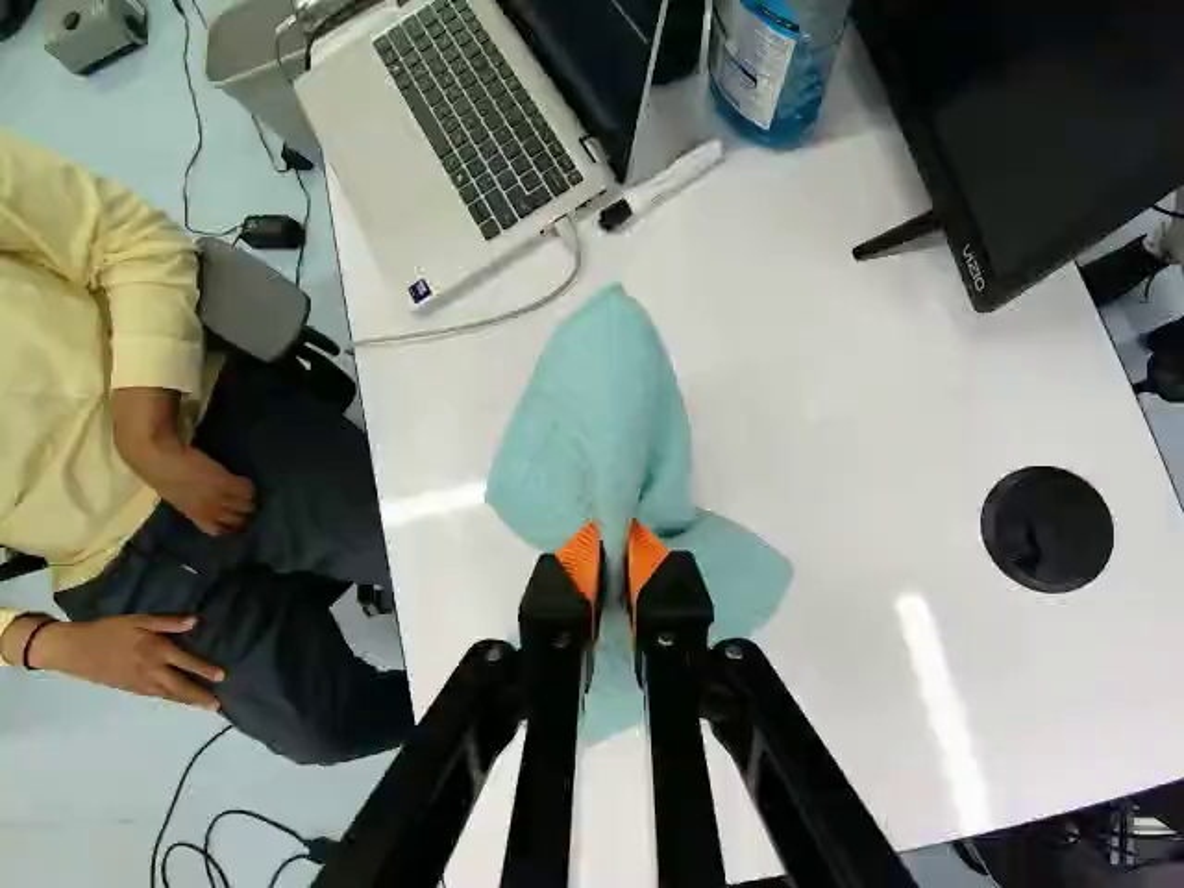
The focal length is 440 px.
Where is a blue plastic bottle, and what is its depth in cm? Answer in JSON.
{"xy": [774, 47], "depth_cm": 29.5}
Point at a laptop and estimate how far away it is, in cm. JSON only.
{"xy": [474, 119], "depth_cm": 40.3}
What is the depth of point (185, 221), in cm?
145.9
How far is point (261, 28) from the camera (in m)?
1.072
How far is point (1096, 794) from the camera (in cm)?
27.9
